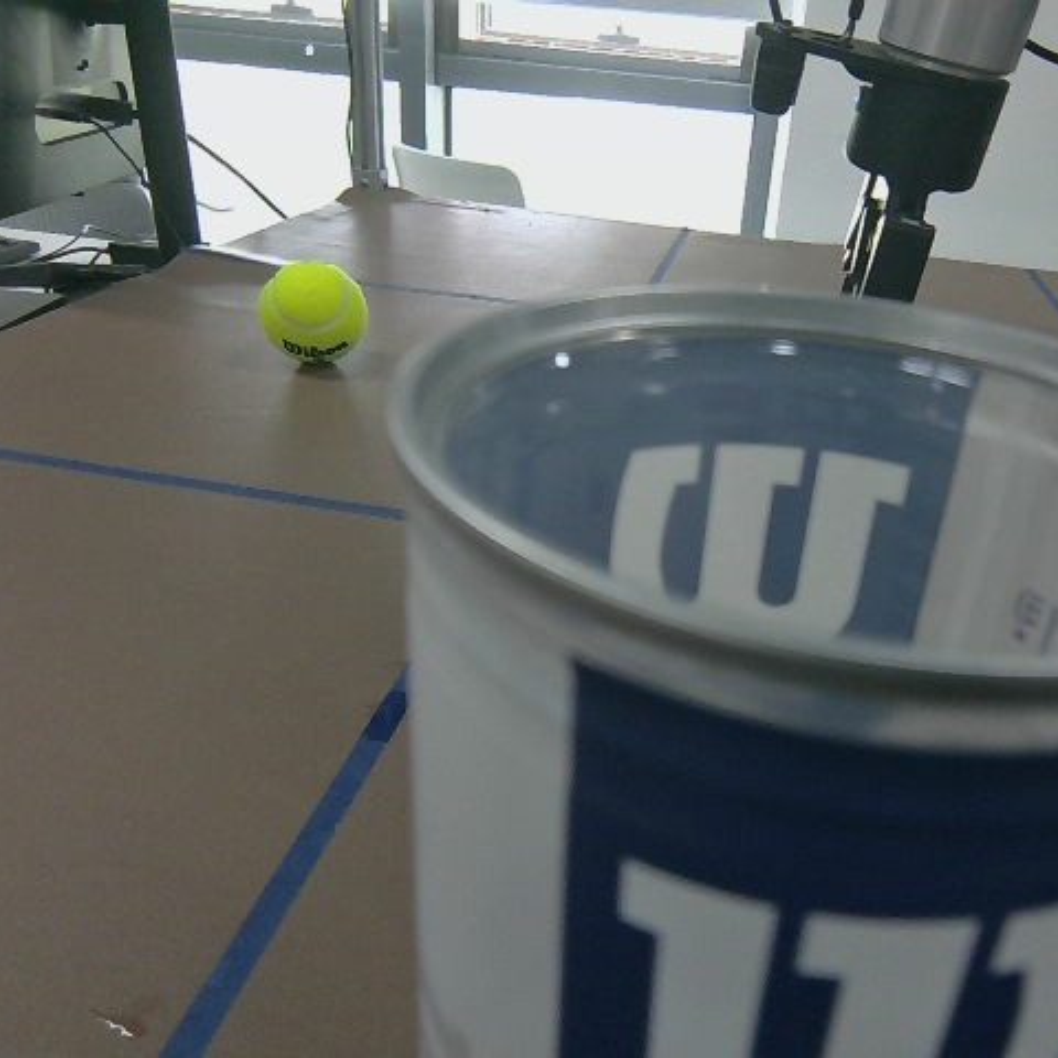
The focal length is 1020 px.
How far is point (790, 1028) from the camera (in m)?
0.166
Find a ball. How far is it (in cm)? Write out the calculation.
Position in the image: (311, 307)
Endpoints: (277, 347), (348, 276)
Size in pixels = √((348 - 277)² + (347 - 276)²) = 100 px
Physical size ≈ 6.6 cm
Depth = focal length × physical size / size in pixels = 1020 × 6.6 / 100 = 67.3 cm
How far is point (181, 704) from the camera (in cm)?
37.3
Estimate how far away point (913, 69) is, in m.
0.513
